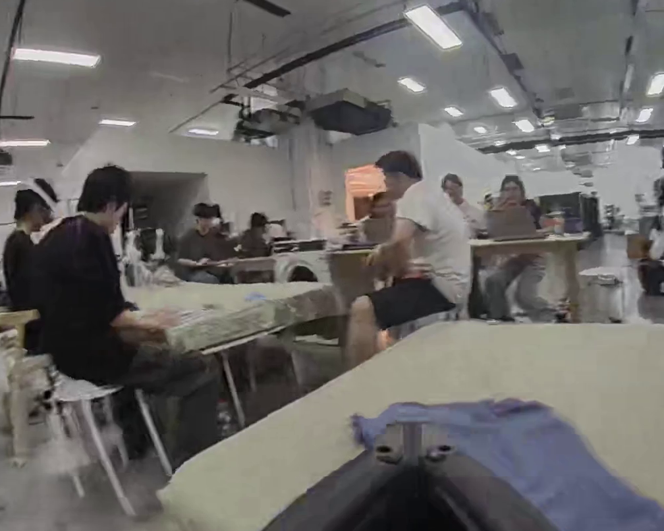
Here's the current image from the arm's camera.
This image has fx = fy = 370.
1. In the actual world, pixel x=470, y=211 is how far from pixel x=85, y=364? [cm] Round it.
Just about 273 centimetres.
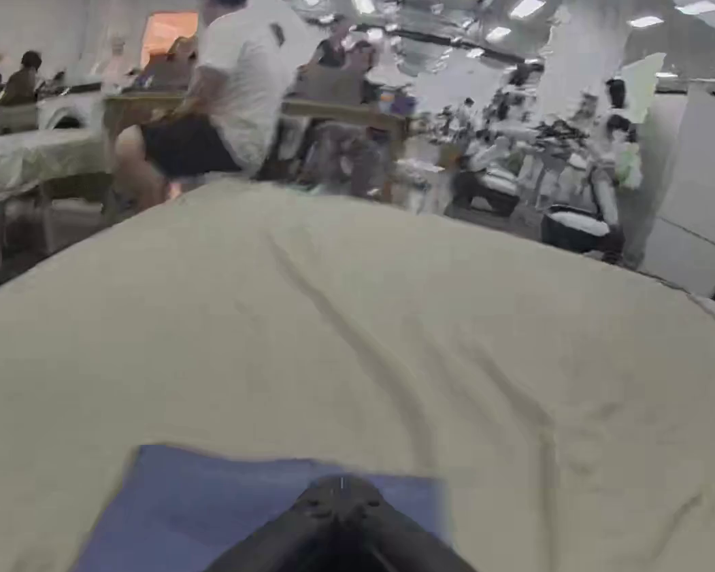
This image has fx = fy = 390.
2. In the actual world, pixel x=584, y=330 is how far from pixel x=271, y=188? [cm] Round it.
Just about 90 centimetres.
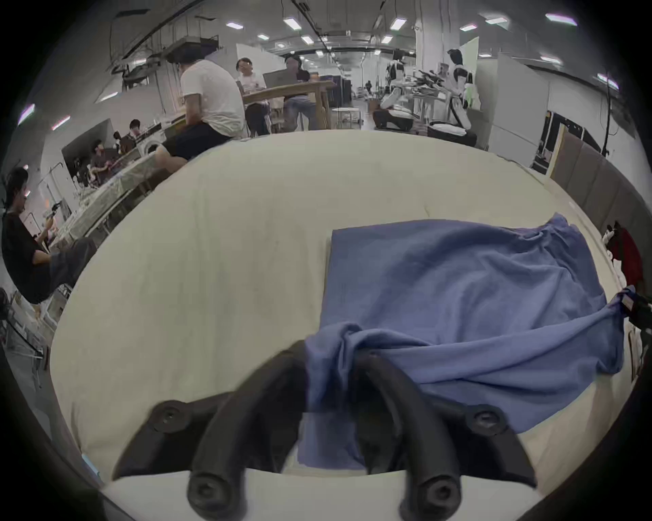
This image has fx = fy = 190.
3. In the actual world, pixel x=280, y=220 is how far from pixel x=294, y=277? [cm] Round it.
Just about 11 centimetres.
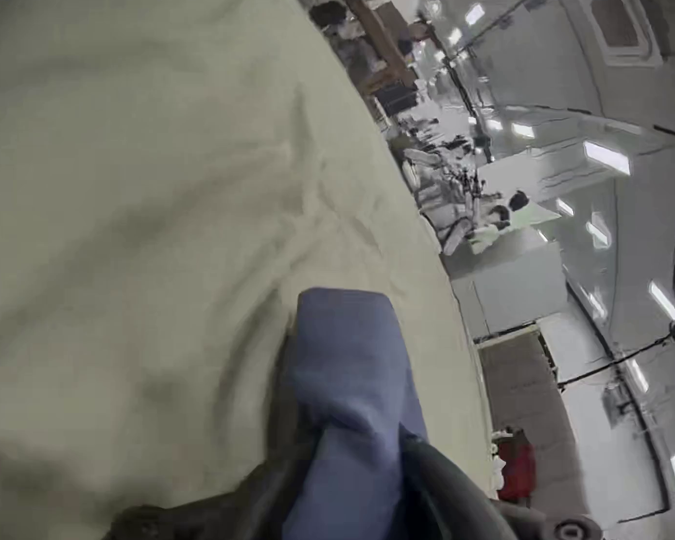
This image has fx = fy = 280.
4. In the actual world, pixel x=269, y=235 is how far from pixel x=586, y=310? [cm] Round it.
Just about 886 centimetres.
